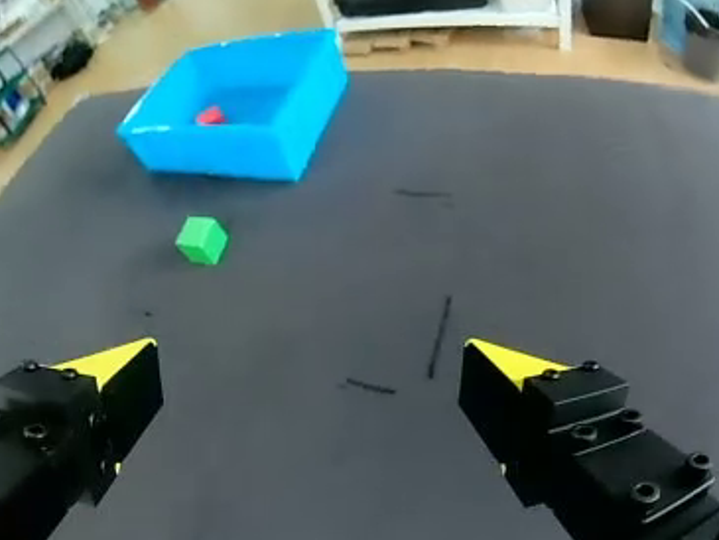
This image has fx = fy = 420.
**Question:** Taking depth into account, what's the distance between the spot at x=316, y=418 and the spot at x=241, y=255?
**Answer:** 6.4in.

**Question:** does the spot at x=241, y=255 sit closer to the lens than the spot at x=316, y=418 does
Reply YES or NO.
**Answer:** NO.

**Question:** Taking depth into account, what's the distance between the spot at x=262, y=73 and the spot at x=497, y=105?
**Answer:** 11.2in.

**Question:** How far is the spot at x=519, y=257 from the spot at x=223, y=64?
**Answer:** 16.6in.

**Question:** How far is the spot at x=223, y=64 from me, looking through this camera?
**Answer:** 18.3in.

